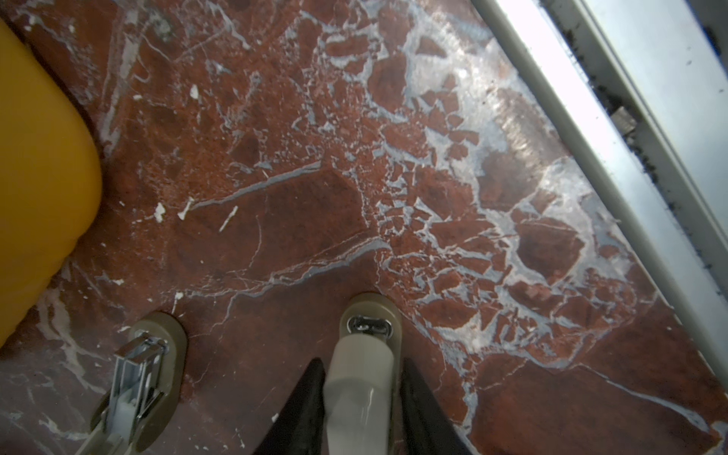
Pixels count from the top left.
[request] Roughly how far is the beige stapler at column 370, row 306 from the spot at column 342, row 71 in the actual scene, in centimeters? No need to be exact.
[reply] about 9 cm
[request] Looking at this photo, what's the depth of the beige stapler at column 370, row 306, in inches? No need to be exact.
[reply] about 4 in
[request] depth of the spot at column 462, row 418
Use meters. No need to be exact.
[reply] about 0.12 m
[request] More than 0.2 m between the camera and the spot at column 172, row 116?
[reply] no
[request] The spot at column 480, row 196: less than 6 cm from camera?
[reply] no
